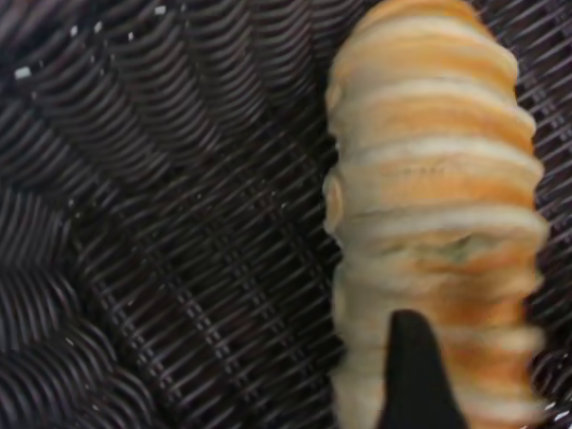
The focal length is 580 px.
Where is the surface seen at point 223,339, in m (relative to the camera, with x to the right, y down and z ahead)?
(-0.029, 0.058, 0.270)

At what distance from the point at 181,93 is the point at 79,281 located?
0.099 meters

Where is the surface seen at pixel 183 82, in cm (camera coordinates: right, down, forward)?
(-4.2, -5.4, 24.1)

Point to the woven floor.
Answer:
[176, 231]

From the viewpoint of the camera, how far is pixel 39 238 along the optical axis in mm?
252

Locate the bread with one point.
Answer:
[432,194]

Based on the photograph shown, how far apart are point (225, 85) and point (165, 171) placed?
5.5 centimetres

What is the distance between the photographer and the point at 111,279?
26.9 cm

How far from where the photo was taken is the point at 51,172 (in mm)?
243

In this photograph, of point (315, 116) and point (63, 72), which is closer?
point (63, 72)

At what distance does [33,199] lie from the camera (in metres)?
0.246

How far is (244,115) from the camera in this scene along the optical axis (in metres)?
0.279

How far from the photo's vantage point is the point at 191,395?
265 mm

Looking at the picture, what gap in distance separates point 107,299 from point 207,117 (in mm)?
95

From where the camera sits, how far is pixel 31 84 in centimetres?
21.1

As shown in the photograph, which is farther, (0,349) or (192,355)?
(192,355)

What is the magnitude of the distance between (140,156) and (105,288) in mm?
63

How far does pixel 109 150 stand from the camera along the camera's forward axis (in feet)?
0.820
